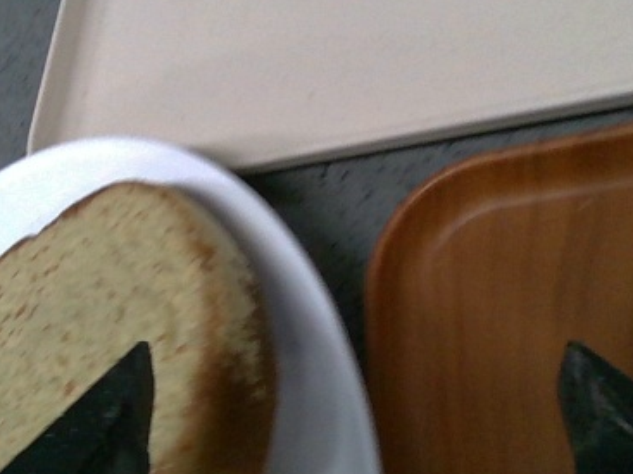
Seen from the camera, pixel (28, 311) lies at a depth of 16.1 centimeters.
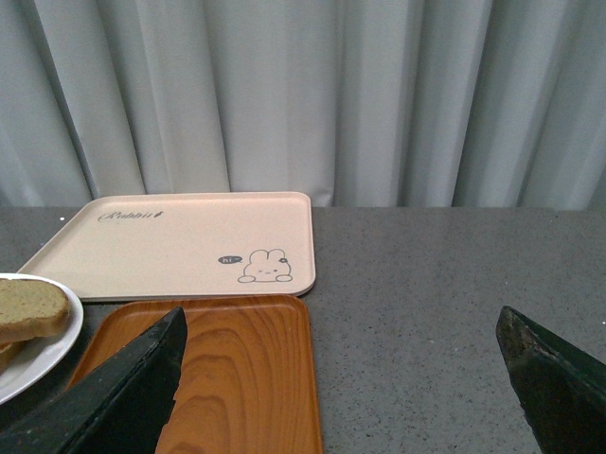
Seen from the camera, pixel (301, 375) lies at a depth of 35.1 centimeters.
